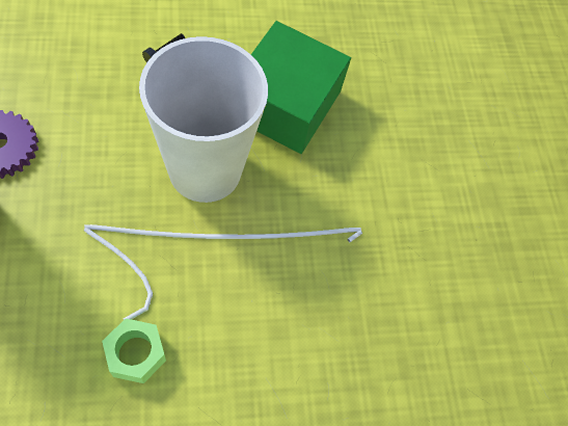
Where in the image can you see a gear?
(5, 155)

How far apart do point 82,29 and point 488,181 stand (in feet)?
1.07

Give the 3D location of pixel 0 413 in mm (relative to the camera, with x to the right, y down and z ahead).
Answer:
(-162, 114, 344)

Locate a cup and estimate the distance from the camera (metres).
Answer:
(204,105), 0.405 metres

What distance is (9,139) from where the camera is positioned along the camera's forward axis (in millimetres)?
412

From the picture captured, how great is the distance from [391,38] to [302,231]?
7.53 inches

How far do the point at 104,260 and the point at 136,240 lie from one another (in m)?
0.02

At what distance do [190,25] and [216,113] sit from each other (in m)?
0.11

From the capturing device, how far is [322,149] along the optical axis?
44.7 centimetres

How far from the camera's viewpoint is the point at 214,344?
0.38 meters

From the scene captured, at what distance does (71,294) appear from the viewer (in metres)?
0.38

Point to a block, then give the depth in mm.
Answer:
(297, 84), 420 mm

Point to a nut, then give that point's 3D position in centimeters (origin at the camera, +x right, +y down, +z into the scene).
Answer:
(125, 335), at (-9.4, 7.2, 35.9)

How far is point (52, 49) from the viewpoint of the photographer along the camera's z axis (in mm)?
459

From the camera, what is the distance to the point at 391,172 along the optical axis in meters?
0.45

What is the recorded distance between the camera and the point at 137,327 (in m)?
0.36

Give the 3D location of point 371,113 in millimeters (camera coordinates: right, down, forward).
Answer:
(66, -75, 466)

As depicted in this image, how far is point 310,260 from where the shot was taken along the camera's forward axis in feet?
1.34
